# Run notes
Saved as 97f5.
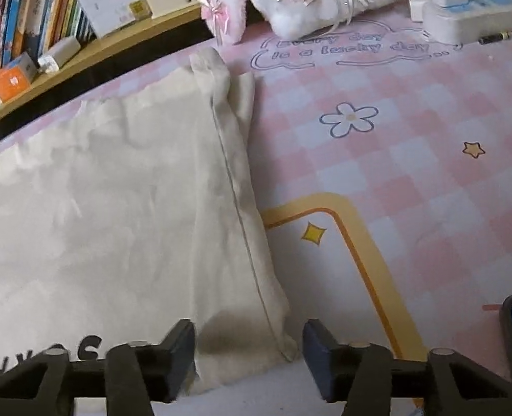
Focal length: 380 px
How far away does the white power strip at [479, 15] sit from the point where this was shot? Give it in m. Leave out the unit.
0.288
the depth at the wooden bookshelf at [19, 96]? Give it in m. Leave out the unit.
0.461
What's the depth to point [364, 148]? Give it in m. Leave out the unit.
0.252
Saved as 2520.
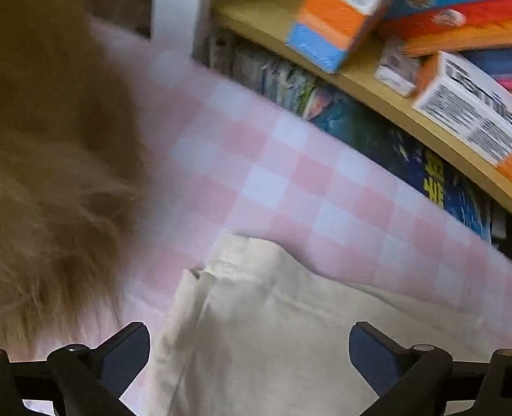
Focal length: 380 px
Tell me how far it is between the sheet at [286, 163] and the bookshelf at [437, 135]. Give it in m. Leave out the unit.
0.120
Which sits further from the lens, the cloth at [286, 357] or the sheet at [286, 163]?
sheet
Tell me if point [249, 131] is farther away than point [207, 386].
Yes.
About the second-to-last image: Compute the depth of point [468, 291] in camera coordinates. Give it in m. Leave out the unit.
0.170
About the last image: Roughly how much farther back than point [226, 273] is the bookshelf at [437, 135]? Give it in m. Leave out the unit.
0.049
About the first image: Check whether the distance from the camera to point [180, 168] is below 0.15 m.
No.
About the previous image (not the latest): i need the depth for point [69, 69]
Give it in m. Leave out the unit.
0.456
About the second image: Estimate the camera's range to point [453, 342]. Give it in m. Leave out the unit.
0.225
